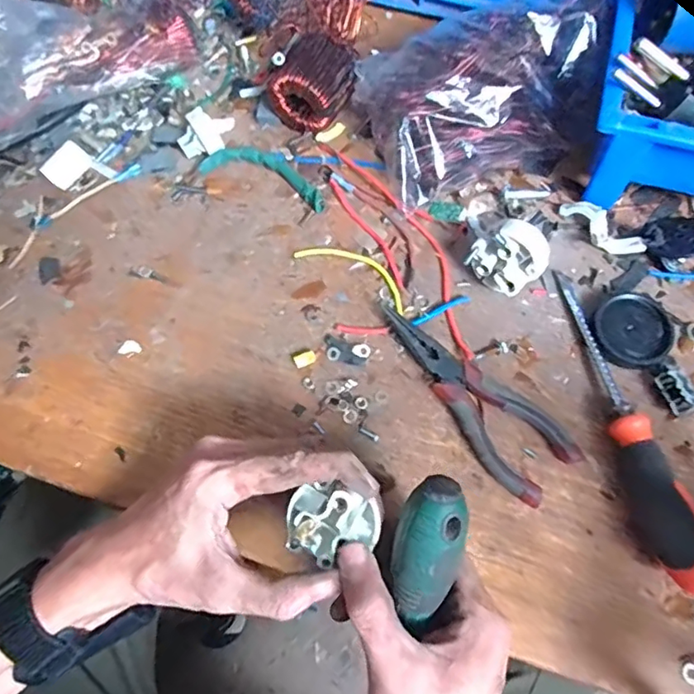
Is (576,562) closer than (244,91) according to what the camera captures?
Yes

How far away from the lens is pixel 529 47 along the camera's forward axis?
39.3 cm

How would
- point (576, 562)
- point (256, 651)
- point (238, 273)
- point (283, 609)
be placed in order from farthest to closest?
point (256, 651)
point (238, 273)
point (576, 562)
point (283, 609)

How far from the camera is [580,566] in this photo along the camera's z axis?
0.329m

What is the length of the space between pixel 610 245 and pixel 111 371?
380mm

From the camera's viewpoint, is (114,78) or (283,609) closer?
(283,609)

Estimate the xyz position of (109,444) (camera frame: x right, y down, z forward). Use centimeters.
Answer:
(-15.8, 6.4, 36.5)

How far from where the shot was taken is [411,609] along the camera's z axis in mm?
273

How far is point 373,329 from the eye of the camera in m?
0.388

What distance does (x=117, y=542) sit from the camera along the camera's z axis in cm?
29.6

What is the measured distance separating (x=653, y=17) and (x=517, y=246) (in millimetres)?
209

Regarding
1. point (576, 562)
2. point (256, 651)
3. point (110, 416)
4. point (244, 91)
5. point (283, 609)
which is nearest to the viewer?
point (283, 609)

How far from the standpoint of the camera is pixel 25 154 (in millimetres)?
452

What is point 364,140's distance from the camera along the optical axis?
44.7 cm

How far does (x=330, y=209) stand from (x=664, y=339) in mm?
259

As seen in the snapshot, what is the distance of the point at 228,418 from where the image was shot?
0.371 metres

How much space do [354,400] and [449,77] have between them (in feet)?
0.797

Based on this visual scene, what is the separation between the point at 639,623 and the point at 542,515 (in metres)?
0.077

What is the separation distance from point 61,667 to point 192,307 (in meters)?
0.228

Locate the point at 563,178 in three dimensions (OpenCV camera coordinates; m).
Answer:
(0.178, -0.139, 0.438)

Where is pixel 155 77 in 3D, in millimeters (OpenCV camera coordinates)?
(-161, -228, 452)

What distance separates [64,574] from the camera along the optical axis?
11.63 inches

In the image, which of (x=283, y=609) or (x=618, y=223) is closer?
(x=283, y=609)
